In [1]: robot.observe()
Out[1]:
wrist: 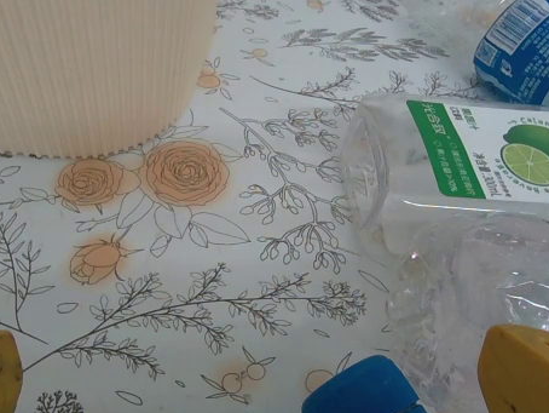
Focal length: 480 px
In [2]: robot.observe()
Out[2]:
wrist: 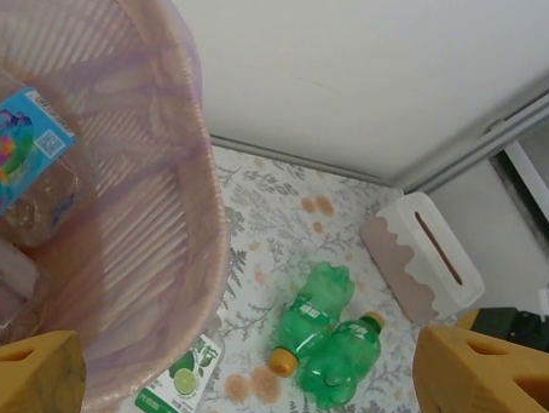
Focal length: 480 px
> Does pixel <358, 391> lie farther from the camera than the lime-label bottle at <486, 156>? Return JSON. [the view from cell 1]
{"estimate": false}
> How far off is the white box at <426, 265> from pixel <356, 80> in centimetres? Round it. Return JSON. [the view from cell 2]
{"estimate_cm": 30}
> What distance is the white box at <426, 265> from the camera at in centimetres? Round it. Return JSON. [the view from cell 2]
{"estimate_cm": 74}
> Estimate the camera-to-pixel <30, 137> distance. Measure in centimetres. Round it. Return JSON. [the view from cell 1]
{"estimate_cm": 19}
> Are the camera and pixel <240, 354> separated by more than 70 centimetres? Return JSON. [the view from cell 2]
{"estimate": false}
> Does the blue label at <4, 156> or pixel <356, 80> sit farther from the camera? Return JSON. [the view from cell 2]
{"estimate": "pixel <356, 80>"}
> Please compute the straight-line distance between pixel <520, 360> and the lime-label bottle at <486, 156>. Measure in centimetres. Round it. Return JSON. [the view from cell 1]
{"estimate_cm": 12}
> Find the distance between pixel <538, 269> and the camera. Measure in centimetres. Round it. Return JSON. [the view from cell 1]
{"estimate_cm": 12}
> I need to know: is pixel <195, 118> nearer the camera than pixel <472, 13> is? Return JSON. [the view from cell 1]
{"estimate": true}
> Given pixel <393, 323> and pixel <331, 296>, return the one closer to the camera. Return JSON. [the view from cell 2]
{"estimate": "pixel <331, 296>"}
